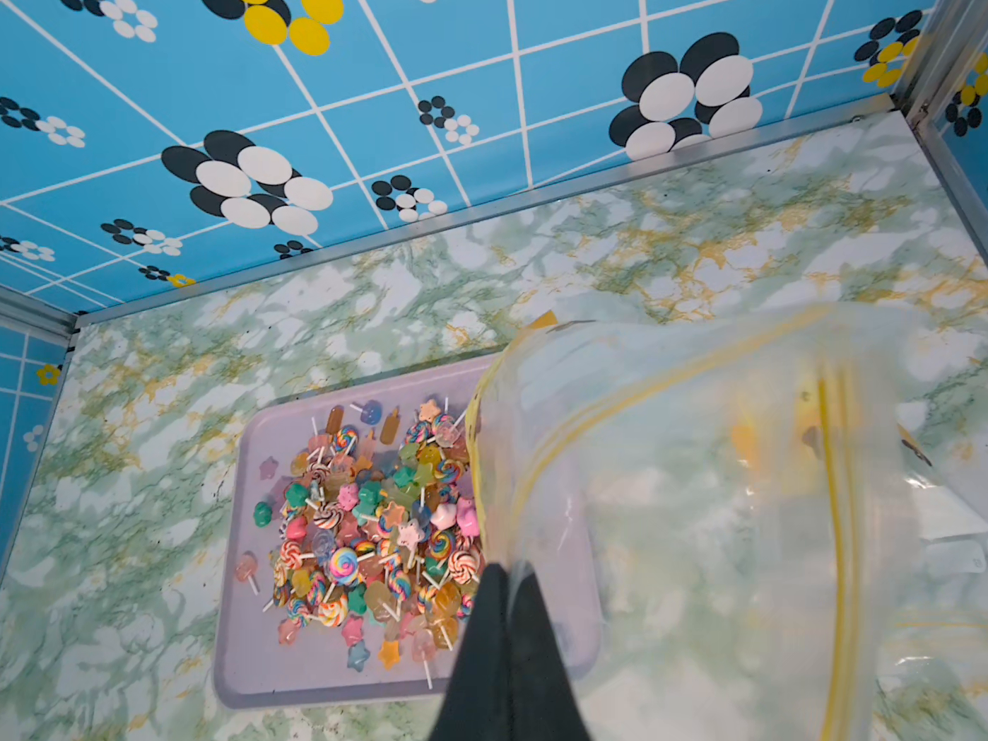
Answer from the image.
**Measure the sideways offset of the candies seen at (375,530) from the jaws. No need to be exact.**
11 centimeters to the left.

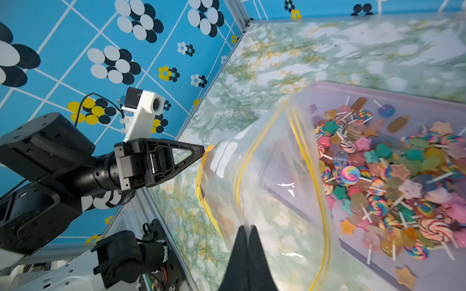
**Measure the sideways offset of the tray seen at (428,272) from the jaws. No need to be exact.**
24 centimeters to the right.

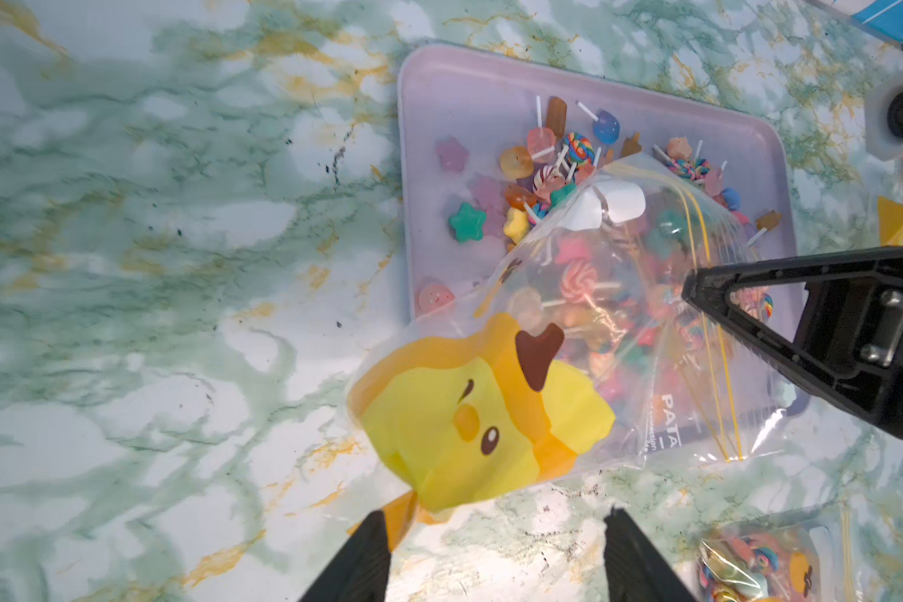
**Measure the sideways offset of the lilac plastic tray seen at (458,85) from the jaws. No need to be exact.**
2 centimeters to the left.

